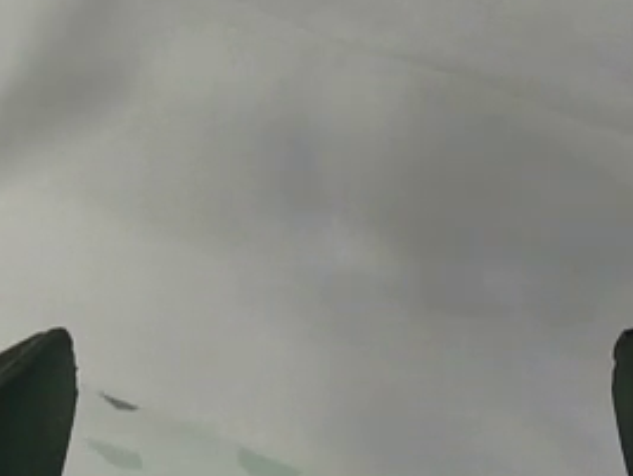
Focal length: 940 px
### Tell me the distance from the viewpoint to the surface at <356, 297>.
20.5 centimeters

### What's the camera depth reading for the surface at <295, 399>?
22.0 centimeters

### Please estimate how far the surface at <36, 29> lies from the surface at <356, 297>.
8.8 centimeters

### Find the depth of the surface at <36, 29>.
19.6 centimeters

